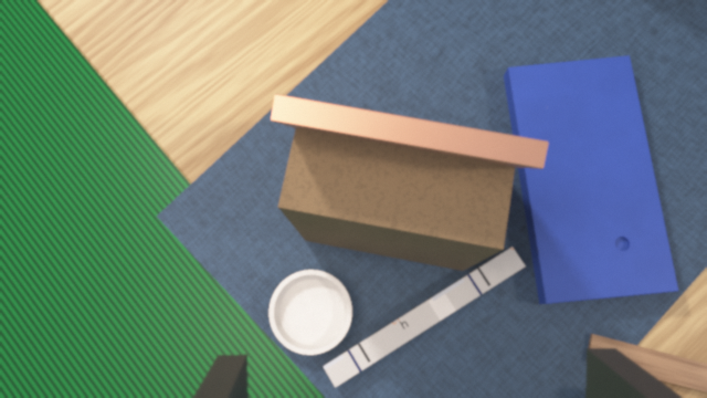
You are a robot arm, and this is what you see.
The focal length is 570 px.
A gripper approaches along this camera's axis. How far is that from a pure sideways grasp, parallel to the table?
78 degrees
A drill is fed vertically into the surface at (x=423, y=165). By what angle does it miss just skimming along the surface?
90 degrees
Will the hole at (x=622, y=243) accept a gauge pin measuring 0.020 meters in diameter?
no
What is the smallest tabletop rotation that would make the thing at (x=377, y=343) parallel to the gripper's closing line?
31 degrees
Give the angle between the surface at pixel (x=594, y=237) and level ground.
0 degrees
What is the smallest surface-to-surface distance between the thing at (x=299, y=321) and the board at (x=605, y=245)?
0.146 meters
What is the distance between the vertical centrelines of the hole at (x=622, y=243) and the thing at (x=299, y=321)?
0.245 meters
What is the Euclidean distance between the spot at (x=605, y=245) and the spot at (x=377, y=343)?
0.190 meters
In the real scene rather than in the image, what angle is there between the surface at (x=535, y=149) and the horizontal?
16 degrees
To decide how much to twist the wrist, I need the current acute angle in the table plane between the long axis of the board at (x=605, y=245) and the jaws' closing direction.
86 degrees
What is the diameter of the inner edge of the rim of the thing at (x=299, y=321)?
0.056 meters
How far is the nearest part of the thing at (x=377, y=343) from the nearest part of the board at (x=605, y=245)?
0.010 meters
